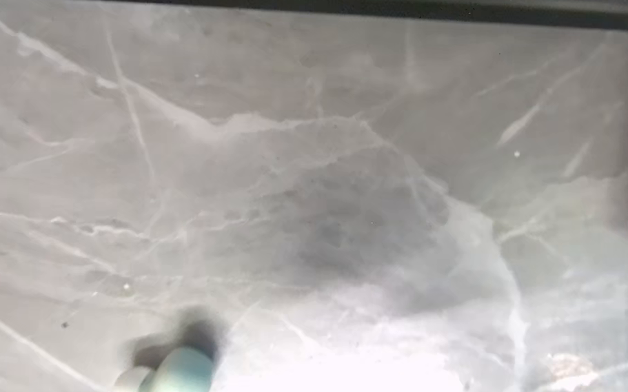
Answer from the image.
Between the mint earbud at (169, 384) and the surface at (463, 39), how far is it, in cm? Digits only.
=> 10.8
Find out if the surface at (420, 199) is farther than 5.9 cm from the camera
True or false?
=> True
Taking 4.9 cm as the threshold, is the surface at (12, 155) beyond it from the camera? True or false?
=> True
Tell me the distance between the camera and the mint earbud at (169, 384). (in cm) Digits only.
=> 12.3
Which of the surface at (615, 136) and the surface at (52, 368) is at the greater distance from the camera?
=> surface at (52, 368)
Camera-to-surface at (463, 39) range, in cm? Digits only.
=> 10.2
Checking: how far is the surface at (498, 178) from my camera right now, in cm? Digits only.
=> 10.8
